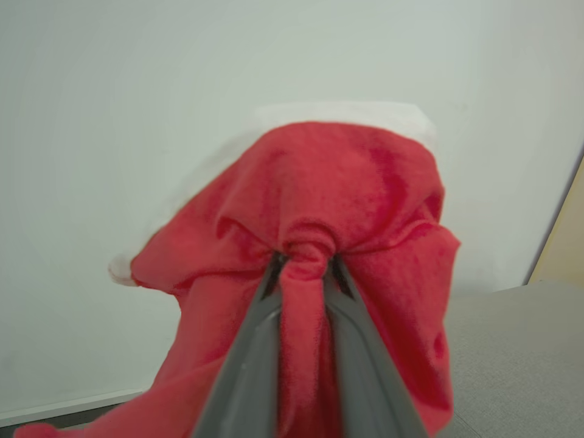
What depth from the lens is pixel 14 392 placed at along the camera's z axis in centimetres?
53.9

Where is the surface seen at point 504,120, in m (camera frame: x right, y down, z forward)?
(0.684, -0.320, 0.933)

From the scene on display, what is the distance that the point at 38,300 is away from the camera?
51.8 centimetres

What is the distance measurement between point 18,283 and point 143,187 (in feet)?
0.878

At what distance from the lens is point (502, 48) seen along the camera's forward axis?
2.732ft

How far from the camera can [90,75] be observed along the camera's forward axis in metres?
0.466

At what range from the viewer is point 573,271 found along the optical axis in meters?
0.998

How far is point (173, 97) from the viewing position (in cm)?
52.9

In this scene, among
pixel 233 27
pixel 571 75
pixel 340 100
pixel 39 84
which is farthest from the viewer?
pixel 571 75

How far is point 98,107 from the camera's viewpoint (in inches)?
19.00

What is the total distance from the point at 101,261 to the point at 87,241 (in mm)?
45

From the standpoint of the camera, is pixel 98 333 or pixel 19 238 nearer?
pixel 19 238

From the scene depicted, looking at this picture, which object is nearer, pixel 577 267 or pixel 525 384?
pixel 525 384

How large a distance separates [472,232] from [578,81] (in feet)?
2.166

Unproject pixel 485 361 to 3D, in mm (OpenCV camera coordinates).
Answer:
(368, 269, 530)

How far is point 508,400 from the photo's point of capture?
17.61 inches

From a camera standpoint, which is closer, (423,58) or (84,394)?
(84,394)

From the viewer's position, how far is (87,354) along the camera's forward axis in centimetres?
58.6

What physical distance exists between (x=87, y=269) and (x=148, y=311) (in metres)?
0.150

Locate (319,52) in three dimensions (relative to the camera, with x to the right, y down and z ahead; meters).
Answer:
(0.057, -0.346, 0.621)

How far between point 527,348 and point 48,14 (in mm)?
1009

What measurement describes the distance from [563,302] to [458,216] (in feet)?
1.213

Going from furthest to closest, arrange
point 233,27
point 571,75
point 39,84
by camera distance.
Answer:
point 571,75 > point 233,27 > point 39,84
